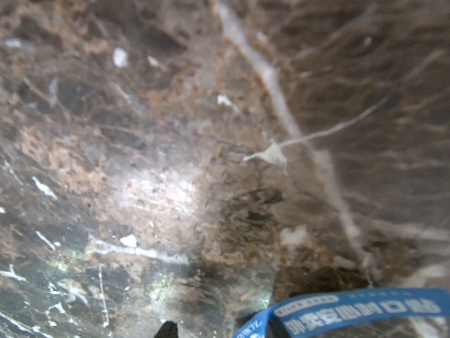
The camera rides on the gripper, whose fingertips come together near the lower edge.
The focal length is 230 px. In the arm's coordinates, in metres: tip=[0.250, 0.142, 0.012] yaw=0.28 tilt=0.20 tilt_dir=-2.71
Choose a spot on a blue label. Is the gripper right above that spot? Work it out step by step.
Blue label: pixel (311, 315)
Spot straight below the gripper: (225, 320)
Offset right in the image ≈ 0.034 m
Offset up in the image ≈ 0.014 m
Image right, in the arm's axes = (cos(yaw), sin(yaw)) = (cos(0.28), sin(0.28)) = (0.961, 0.276)
Image up, in the arm's axes = (-sin(yaw), cos(yaw)) = (-0.276, 0.961)
Move = offset right × image right + offset up × image up = 0.034 × (0.961, 0.276) + 0.014 × (-0.276, 0.961) = (0.029, 0.023) m
New position = tip + move = (0.250, 0.142) + (0.029, 0.023) = (0.279, 0.165) m
Distance to move = √(0.029² + 0.023²) = 0.037 m
Lined up (within 0.02 m)? 0.037 ≥ 0.02, so no
